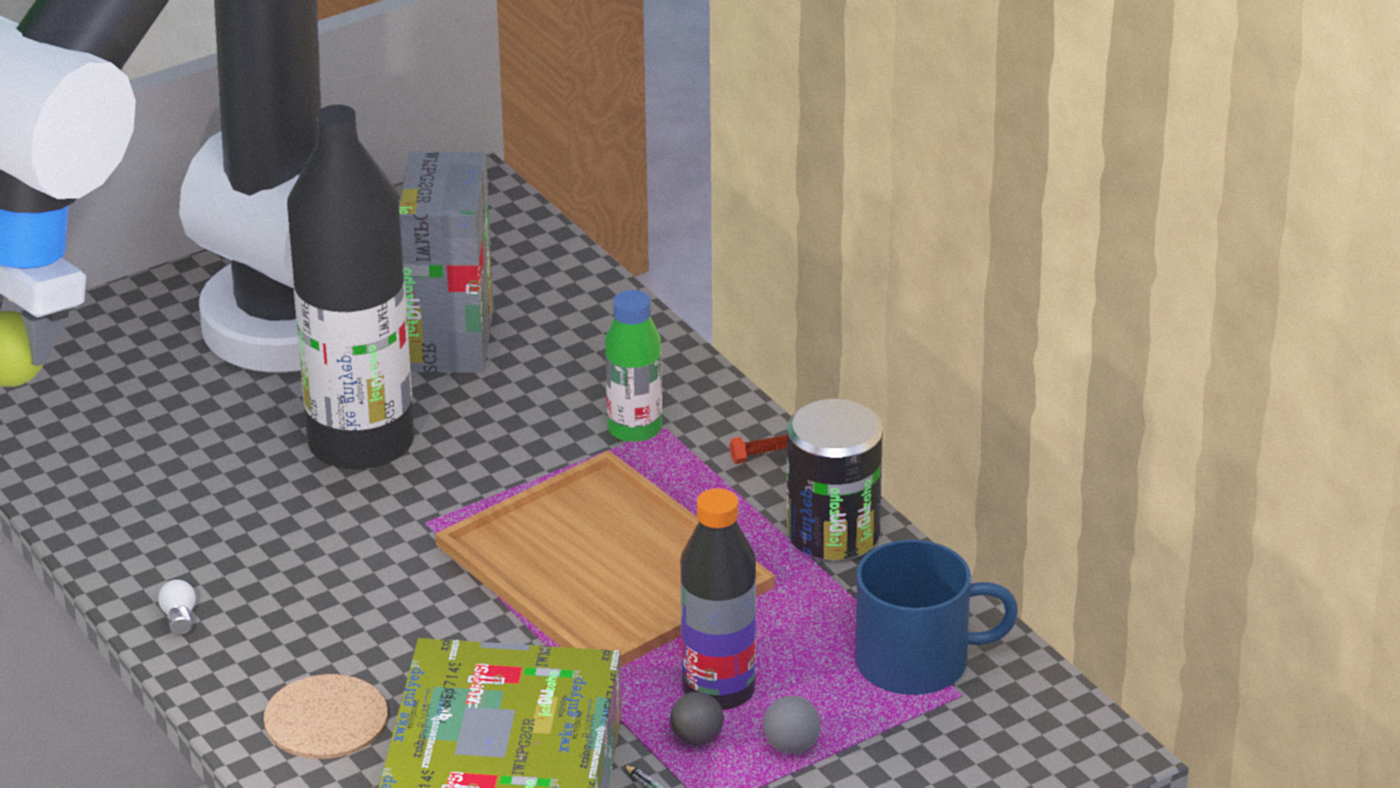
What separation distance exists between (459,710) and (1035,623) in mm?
829

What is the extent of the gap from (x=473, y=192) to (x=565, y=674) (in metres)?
0.522

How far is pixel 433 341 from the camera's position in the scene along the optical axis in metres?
3.172

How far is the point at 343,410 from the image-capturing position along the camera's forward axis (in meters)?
3.048

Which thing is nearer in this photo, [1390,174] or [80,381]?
[1390,174]

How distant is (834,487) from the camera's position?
2928 millimetres

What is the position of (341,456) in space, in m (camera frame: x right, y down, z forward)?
(-0.291, 0.051, 3.076)

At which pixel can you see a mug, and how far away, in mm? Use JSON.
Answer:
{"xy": [919, 616], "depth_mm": 2799}

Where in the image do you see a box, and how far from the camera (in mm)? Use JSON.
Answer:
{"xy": [447, 261], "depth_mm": 3124}

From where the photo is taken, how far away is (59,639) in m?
3.480

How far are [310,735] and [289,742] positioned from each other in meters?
0.017

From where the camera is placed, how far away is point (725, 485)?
10.029 feet

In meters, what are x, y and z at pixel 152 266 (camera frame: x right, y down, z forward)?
(-0.480, -0.112, 3.325)

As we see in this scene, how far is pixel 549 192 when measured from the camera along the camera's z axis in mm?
4298

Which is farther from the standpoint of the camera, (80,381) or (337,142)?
(80,381)

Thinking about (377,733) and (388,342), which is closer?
(377,733)

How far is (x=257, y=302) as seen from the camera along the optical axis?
318.8 cm

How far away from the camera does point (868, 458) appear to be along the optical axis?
292.3 centimetres

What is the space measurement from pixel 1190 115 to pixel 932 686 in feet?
1.620
